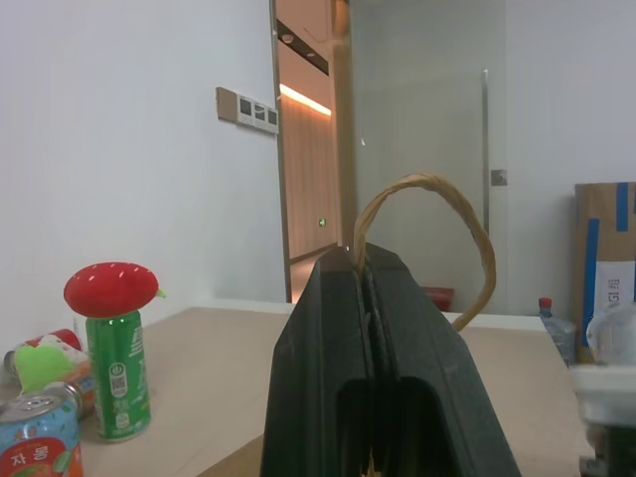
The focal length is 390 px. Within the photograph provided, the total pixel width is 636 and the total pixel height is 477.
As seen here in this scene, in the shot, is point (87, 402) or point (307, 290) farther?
point (87, 402)

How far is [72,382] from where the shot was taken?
466 millimetres

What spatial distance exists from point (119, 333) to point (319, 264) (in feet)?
1.371

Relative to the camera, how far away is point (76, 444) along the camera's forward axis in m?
0.348

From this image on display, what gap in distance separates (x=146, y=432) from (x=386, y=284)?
46.7 cm

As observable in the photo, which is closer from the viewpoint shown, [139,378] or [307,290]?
[307,290]

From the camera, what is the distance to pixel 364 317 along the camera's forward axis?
66 millimetres

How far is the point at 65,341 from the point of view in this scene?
1.902ft

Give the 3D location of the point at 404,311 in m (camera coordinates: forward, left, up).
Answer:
(0.066, -0.015, -0.012)

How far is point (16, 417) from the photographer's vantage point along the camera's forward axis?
323mm

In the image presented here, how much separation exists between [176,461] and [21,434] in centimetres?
13.8

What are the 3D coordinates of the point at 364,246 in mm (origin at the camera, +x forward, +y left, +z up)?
(84, -10, -2)

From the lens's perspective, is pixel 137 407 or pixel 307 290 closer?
pixel 307 290

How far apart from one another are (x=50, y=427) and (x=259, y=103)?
3.632 feet

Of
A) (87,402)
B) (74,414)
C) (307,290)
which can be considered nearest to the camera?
(307,290)

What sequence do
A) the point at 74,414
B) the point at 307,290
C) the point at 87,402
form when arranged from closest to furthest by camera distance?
the point at 307,290
the point at 74,414
the point at 87,402

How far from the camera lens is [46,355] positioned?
536mm

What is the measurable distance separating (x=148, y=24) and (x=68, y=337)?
67.1cm

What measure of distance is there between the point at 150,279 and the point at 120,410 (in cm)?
14.5

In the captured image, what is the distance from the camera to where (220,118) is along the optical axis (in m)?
1.060

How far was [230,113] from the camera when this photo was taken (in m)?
1.103

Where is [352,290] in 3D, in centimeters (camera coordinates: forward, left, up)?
(7.0, -0.6, -0.9)

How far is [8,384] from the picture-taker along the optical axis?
0.556 meters
